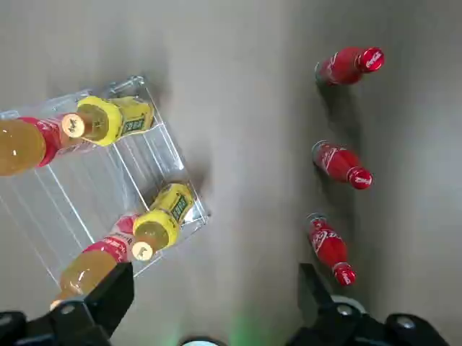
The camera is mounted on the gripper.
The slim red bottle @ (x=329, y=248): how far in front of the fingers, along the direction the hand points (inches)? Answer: 11.8 inches
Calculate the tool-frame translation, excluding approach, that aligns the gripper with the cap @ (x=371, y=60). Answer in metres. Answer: Right by 0.169 metres, then up by 0.165 metres
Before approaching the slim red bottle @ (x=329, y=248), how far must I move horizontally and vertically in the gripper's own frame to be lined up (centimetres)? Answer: Right by 16.5 centimetres, then down by 10.7 centimetres
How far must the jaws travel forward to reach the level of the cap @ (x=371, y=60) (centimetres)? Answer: 19.8 centimetres
